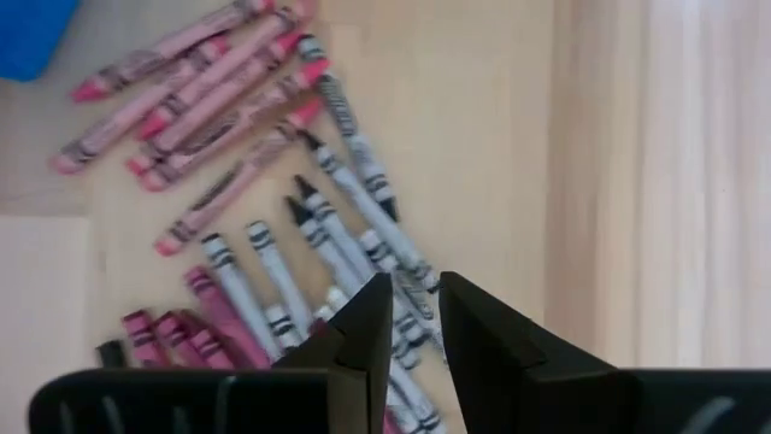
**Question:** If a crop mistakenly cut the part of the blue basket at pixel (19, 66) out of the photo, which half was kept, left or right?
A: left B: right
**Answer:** B

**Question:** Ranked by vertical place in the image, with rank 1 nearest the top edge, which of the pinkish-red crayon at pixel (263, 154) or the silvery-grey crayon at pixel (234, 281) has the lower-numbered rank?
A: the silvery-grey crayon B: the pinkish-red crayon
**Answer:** B

